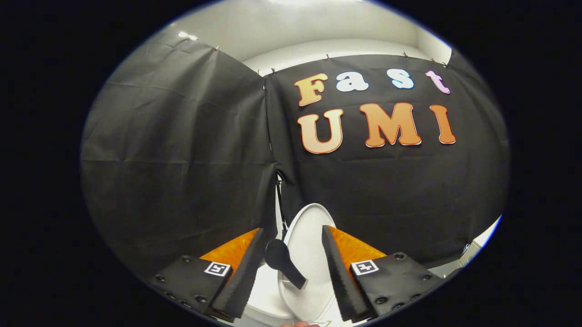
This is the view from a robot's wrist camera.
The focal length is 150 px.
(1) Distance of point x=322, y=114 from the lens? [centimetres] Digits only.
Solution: 99
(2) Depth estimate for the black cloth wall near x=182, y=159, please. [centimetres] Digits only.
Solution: 54
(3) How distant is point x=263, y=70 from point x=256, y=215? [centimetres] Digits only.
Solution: 158
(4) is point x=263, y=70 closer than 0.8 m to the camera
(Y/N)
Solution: N
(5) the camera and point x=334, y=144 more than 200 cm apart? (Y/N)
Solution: N
